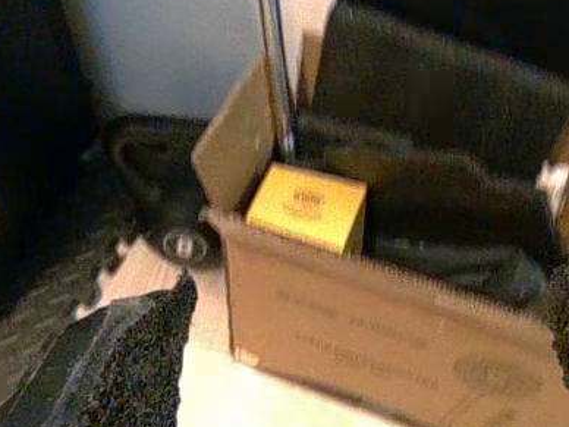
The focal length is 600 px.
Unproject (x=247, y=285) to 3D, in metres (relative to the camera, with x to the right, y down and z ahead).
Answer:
(-0.041, 0.079, 0.653)

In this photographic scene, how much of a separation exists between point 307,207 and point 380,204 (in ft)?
0.254

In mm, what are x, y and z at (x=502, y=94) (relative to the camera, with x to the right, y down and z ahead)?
(209, -114, 570)

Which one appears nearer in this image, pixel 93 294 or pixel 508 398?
pixel 508 398

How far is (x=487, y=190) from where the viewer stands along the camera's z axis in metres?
0.521

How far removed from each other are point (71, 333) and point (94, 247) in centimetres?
89.1

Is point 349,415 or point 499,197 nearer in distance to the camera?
point 499,197

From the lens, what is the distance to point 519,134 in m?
0.583

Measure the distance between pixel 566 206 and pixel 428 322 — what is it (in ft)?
0.743

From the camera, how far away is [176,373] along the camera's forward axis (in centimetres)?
10.1

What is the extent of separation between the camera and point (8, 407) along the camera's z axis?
73 millimetres

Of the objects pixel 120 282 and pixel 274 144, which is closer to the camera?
pixel 274 144

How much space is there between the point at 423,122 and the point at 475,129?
2.15 inches

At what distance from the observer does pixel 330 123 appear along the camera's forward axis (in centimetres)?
65.9

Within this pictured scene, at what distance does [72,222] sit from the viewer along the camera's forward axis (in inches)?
37.40

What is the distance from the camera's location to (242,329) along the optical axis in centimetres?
76.3

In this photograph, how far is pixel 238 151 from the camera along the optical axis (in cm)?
58.5

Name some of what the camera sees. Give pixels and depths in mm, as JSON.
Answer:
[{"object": "open cardboard box", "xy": [387, 333], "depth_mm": 600}, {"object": "small yellow box", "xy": [305, 207], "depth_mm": 608}, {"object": "thin metal rod", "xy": [270, 24], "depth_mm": 574}]
